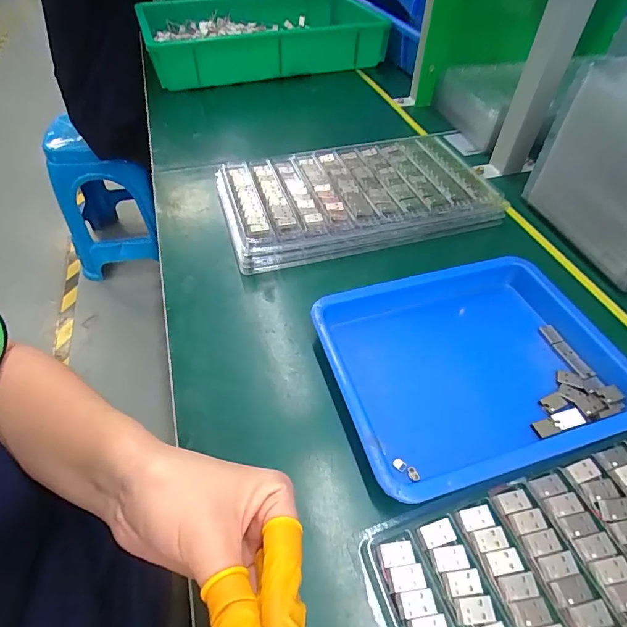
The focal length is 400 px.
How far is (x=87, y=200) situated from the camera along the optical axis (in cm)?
160.9

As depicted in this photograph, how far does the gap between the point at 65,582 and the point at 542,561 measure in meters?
0.326

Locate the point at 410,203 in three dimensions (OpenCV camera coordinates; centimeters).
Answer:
(10.5, -12.0, 43.5)

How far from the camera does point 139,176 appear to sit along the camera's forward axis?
4.107 ft

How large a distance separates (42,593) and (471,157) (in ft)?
2.113

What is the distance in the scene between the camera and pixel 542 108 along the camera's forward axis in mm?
468

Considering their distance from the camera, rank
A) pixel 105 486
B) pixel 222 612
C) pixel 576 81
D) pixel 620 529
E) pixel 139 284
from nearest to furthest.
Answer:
pixel 222 612 < pixel 105 486 < pixel 620 529 < pixel 576 81 < pixel 139 284

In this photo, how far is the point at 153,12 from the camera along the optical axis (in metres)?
0.843

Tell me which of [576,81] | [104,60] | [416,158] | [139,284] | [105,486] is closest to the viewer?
[105,486]

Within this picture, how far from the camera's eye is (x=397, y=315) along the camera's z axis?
35.7cm

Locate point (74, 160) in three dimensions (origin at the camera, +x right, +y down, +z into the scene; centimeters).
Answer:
(-72.0, -46.3, 121.0)

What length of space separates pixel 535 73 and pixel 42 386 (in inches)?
21.12

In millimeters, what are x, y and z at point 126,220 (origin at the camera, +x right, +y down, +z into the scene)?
(-780, -389, 1669)

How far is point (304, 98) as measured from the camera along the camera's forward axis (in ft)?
2.388

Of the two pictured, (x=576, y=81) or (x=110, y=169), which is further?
(x=110, y=169)

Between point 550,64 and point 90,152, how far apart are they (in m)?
1.238

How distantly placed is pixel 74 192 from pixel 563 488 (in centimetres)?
149.5

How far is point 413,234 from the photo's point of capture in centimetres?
42.4

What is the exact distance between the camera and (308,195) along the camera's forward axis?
1.427 feet

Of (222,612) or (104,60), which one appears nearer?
(222,612)

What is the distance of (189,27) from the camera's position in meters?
0.866

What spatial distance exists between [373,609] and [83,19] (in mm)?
1195

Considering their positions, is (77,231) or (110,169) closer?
(110,169)
